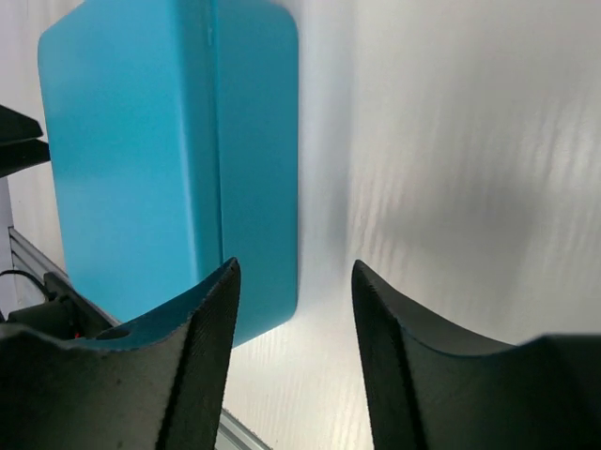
### Report the depth value at the point at [143, 404].
[A] 10 cm
[B] 4 cm
[C] 6 cm
[C]

### Report the depth value at the point at [458, 296].
[A] 10 cm
[B] 15 cm
[C] 4 cm
[D] 6 cm
[B]

### Report the depth value at the point at [462, 429].
[A] 6 cm
[B] 3 cm
[C] 2 cm
[D] 10 cm
[A]

### Report the depth value at the point at [115, 221].
[A] 12 cm
[B] 20 cm
[B]

### Report the depth value at the point at [98, 344].
[A] 22 cm
[B] 7 cm
[C] 12 cm
[B]

### Report the depth value at the point at [17, 48].
[A] 18 cm
[B] 47 cm
[C] 29 cm
[B]

